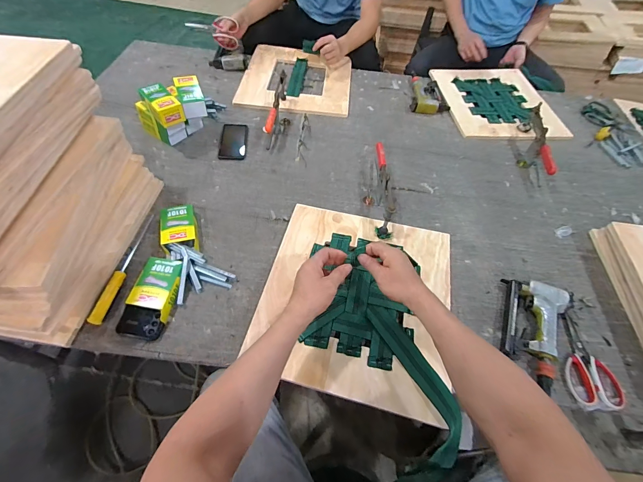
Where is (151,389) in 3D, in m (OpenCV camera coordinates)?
(-0.566, 0.495, 1.026)

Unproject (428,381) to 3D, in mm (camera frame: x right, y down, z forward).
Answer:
(202, 265, 583)

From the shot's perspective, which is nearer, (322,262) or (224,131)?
(322,262)

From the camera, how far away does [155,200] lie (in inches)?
31.52

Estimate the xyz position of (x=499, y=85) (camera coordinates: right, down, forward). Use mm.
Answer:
(719, -626, 1243)

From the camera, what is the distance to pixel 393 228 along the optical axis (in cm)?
78.6

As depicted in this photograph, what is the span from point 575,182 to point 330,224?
0.801m

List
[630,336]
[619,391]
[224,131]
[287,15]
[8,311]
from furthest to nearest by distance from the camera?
[287,15] → [224,131] → [630,336] → [619,391] → [8,311]

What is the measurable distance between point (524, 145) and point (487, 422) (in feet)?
3.179

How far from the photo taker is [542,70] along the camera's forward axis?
1277mm

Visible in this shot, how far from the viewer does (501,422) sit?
385 mm

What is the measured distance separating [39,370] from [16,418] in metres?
0.137

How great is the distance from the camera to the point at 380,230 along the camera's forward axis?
2.503 ft

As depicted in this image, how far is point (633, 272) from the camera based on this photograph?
686 millimetres

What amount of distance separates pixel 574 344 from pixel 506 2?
1.441m

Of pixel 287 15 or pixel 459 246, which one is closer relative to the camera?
pixel 459 246

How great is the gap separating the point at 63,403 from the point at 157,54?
1.300m

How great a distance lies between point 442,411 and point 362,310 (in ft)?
0.753

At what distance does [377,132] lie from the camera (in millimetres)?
1037

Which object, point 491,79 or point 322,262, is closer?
point 322,262

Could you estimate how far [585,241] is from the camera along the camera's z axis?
2.721ft

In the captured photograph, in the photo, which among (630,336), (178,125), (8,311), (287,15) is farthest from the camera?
(287,15)

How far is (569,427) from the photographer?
1.149ft
